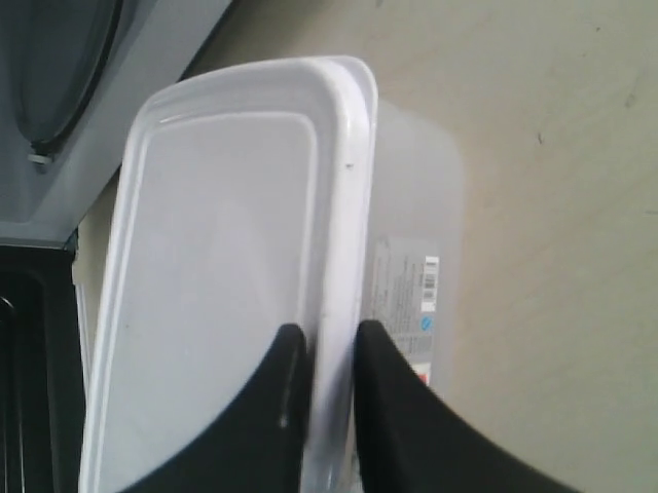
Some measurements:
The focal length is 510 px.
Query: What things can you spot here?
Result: White lidded box, printed label, dark gripper fingers, grey and black equipment, pale surface.
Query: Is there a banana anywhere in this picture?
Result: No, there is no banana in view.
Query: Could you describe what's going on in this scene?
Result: Two dark gripper fingers reach in from the bottom toward the rim of a white, box-like object with a lid. A printed label shows on its translucent side, and it rests on a pale beige surface. Grey and black equipment fills the left edge of the view.
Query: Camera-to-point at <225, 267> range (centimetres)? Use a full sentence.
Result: The camera's distance to the point at <225, 267> comes out to 14.1 cm.
